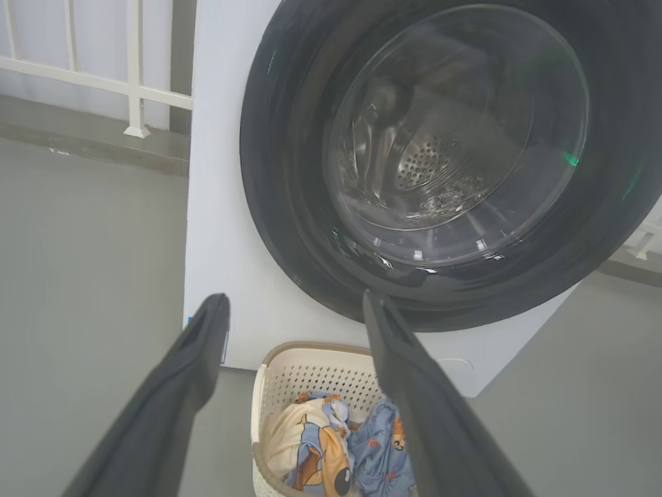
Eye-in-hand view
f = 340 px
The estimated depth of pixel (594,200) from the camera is 39.1 centimeters.
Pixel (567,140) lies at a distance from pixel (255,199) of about 34.2 centimeters.
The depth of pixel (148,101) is 83.0 centimeters.
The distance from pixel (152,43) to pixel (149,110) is 16.2 centimeters.
